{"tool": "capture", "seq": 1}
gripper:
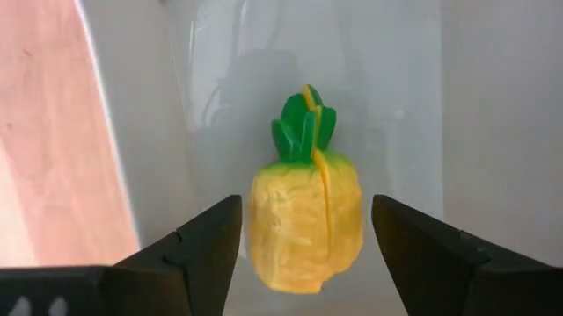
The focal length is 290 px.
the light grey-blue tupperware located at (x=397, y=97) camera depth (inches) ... 5.1
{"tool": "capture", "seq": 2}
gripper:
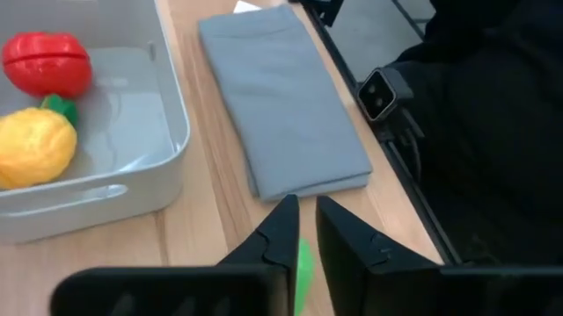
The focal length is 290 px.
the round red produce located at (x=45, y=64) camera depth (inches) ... 8.2
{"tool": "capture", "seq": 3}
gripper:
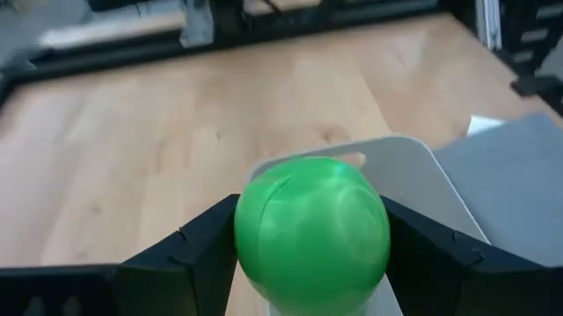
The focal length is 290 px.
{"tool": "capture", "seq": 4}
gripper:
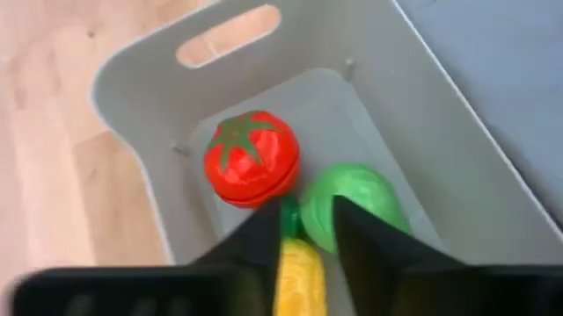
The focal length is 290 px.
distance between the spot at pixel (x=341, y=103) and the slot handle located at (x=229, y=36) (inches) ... 3.7
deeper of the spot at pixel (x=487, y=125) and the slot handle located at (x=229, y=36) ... slot handle located at (x=229, y=36)
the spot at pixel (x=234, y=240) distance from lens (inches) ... 2.7
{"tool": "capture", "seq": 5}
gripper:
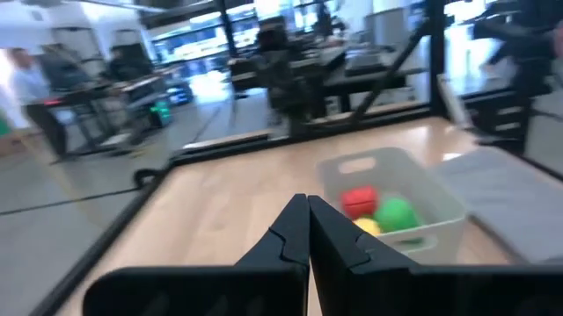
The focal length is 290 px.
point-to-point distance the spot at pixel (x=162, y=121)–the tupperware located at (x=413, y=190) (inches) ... 176.4
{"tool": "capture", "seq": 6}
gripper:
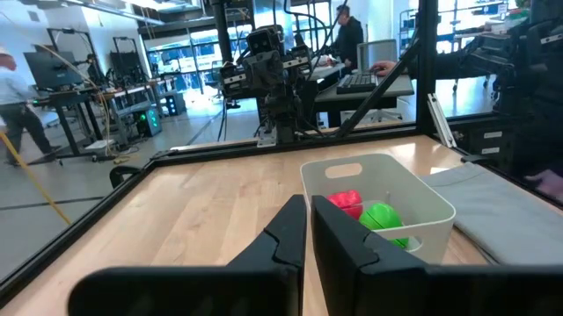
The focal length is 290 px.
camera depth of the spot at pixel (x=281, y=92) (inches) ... 26.8
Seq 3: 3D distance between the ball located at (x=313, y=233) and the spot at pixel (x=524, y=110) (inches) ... 14.4
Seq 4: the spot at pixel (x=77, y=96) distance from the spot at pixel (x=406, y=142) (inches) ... 9.1
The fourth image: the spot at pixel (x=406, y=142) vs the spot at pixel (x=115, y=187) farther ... spot at pixel (x=115, y=187)
